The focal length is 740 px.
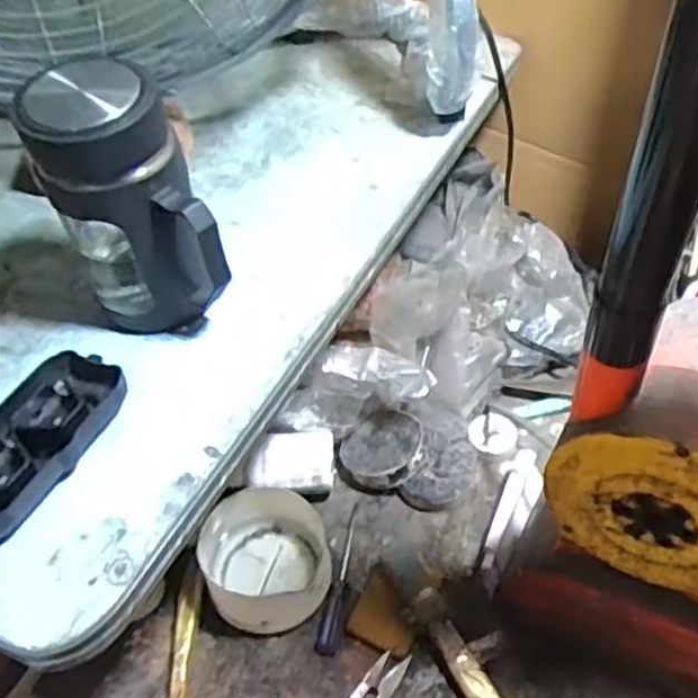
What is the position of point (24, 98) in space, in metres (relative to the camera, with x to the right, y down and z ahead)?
(-0.165, -0.129, 0.411)

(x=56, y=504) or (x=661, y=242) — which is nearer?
(x=661, y=242)

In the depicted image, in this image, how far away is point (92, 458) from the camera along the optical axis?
0.42 meters

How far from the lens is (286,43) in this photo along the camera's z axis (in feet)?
2.43

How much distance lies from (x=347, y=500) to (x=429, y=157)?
0.941ft

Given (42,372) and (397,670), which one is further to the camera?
(397,670)

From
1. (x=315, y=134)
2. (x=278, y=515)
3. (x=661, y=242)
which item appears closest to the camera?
(x=661, y=242)

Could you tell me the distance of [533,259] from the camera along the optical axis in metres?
0.70

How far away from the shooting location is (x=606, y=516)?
0.41m

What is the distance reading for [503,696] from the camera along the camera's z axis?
0.49 metres

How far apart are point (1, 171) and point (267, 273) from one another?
267mm

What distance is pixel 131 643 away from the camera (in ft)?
1.77

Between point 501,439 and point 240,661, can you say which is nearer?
point 240,661

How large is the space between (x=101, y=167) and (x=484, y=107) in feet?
1.25

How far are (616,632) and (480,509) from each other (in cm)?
15.6

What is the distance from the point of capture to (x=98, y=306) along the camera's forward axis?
0.51m

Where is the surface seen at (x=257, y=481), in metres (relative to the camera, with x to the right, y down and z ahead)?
(-0.069, 0.105, 0.585)

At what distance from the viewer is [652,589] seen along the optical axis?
0.44m

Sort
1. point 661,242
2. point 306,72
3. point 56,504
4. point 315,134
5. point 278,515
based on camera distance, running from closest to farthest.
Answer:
point 661,242 < point 56,504 < point 278,515 < point 315,134 < point 306,72

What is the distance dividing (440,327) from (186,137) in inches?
10.16

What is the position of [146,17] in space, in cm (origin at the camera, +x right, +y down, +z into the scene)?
(-12.9, -21.6, 51.3)

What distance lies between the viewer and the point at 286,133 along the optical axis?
2.107ft

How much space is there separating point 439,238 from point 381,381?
0.20 m
